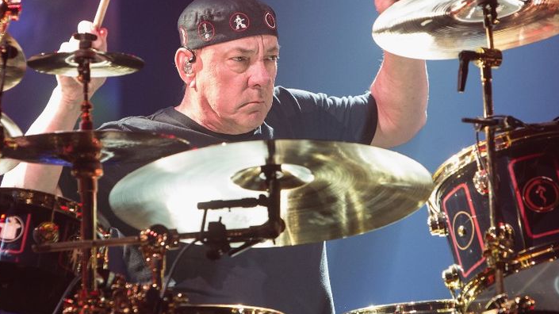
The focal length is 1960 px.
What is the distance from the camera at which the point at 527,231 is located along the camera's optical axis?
18.6 ft

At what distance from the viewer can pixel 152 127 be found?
320 inches

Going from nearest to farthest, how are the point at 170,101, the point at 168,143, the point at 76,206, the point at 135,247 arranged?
the point at 168,143
the point at 76,206
the point at 135,247
the point at 170,101

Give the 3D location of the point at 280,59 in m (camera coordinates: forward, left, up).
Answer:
(9.75, 0.00, 0.48)

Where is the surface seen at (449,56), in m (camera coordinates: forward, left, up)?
(6.59, -0.57, 0.34)

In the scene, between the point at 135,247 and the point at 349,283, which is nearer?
the point at 135,247

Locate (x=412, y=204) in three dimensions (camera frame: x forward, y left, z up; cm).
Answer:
(544, -37, -13)

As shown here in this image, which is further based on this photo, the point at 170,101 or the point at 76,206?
the point at 170,101

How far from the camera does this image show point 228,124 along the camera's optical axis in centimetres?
814

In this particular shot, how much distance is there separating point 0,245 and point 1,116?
0.90 m

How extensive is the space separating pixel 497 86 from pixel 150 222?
4233 millimetres

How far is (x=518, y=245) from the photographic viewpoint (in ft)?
18.6

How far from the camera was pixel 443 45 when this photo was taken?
6485 millimetres

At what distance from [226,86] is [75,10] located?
1465mm

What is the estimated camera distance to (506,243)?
5.13 m

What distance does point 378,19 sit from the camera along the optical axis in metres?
6.31

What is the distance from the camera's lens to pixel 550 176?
229 inches

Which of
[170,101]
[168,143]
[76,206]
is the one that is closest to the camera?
[168,143]

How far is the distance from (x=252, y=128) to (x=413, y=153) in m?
1.74

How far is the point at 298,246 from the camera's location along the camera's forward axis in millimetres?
7683

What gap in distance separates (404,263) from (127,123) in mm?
1978

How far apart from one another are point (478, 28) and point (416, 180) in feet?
4.17

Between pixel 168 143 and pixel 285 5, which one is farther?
pixel 285 5
